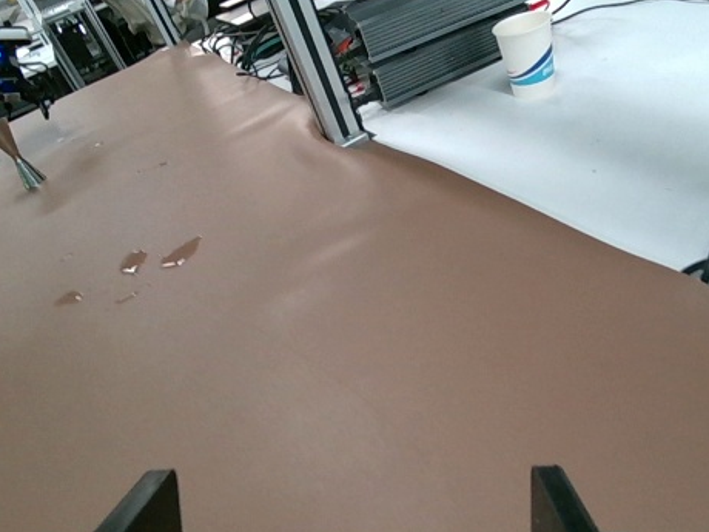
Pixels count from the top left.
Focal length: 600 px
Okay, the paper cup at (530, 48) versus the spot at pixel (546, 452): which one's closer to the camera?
The spot at pixel (546, 452).
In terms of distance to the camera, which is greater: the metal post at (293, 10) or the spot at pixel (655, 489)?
The metal post at (293, 10).
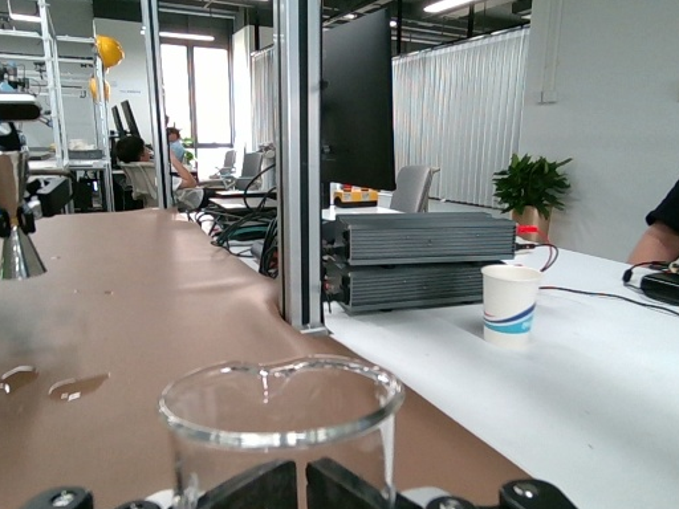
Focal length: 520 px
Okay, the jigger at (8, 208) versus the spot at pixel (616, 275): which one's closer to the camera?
The jigger at (8, 208).
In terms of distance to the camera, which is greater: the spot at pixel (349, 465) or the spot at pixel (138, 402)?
The spot at pixel (138, 402).
